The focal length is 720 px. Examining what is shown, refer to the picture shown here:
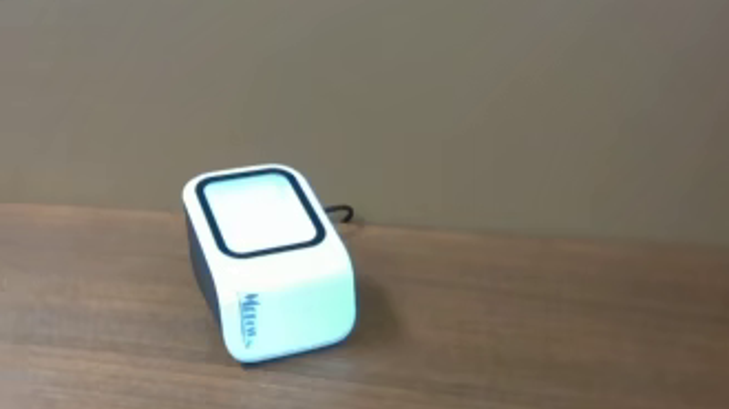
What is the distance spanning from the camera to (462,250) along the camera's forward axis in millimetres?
597

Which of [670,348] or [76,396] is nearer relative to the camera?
[76,396]

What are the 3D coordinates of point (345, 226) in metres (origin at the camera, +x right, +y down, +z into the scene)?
(-0.018, 0.020, 0.636)

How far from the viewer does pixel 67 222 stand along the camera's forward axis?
640 millimetres

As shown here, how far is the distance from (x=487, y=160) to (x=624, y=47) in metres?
0.131

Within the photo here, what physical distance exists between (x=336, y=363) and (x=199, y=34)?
30.7cm

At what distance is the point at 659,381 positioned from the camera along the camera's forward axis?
0.435m

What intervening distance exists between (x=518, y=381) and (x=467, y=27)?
274 mm

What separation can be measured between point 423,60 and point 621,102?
155mm

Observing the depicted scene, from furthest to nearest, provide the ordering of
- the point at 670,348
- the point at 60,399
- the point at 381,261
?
the point at 381,261 → the point at 670,348 → the point at 60,399

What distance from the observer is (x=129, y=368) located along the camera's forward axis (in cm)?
43.3

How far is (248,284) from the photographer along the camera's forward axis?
0.427 meters

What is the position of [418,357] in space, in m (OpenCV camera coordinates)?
(0.033, 0.097, 0.453)

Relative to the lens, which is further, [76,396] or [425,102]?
[425,102]

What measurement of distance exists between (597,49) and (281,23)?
24.3cm

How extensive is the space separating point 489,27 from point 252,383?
12.65 inches

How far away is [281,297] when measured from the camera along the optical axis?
1.421ft

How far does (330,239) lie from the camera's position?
1.519 ft

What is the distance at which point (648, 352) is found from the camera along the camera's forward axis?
46.5cm

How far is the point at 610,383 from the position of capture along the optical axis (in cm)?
43.3

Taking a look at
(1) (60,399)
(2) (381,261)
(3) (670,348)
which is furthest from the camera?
(2) (381,261)

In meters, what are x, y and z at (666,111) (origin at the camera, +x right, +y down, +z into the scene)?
(0.228, -0.070, 0.570)

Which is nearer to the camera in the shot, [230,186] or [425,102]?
[230,186]
